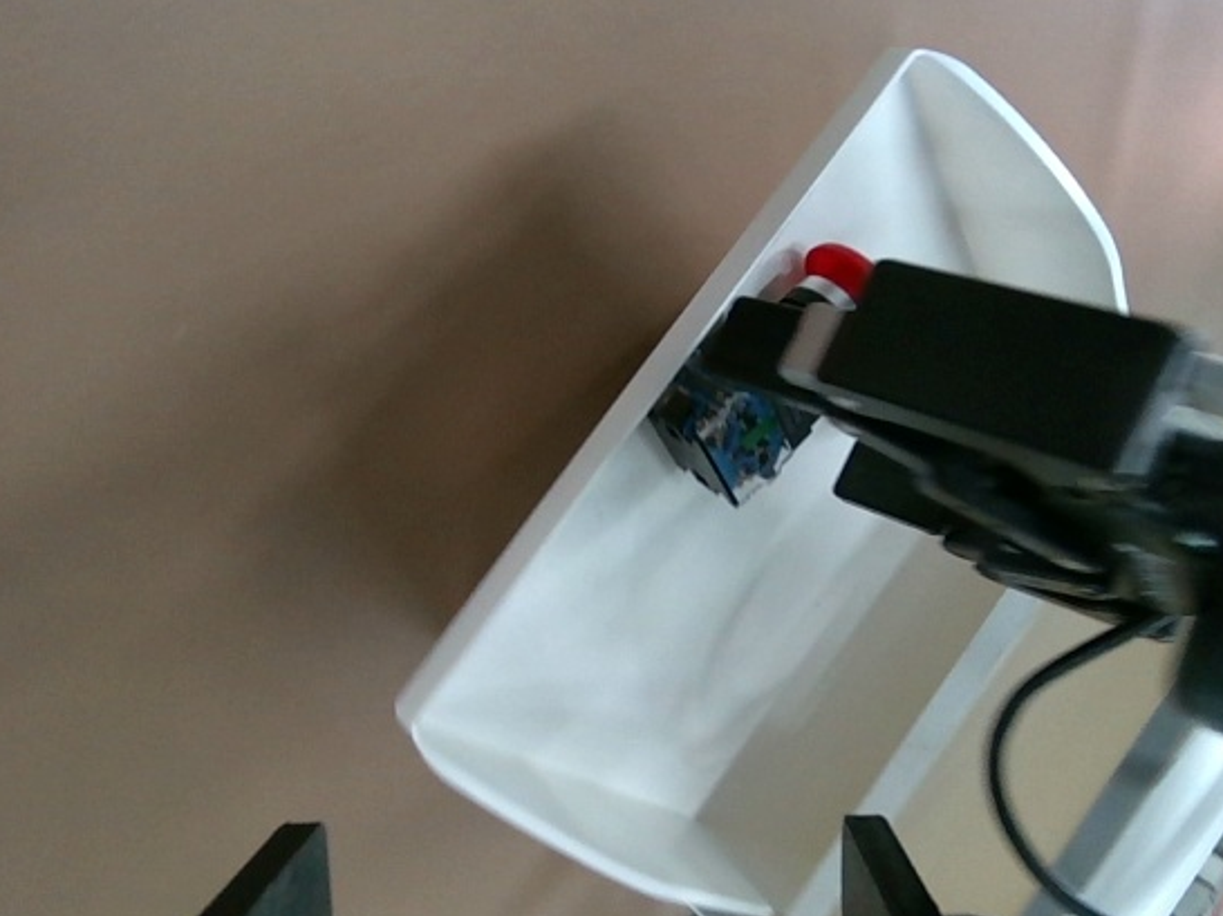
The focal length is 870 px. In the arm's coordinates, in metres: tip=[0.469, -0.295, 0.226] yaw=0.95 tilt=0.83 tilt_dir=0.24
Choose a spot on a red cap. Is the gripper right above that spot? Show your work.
Red cap: pixel (834, 263)
Going straight down, the gripper lands at: (194, 410)
Gap right in the picture ≈ 0.162 m
Gap up in the picture ≈ 0.056 m
Picture right, in the arm's axes = (cos(yaw), sin(yaw)) = (cos(0.95), sin(0.95)) = (0.582, 0.813)
Picture up, in the arm's axes = (-sin(yaw), cos(yaw)) = (-0.813, 0.582)
Move = gap right × picture right + gap up × picture up = 0.162 × (0.582, 0.813) + 0.056 × (-0.813, 0.582) = (0.049, 0.164) m
Goal = tip + move = (0.469, -0.295) + (0.049, 0.164) = (0.518, -0.131) m
Length of the move = √(0.049² + 0.164²) = 0.171 m
Lined up (within 0.02 m)? 0.171 ≥ 0.02, so no
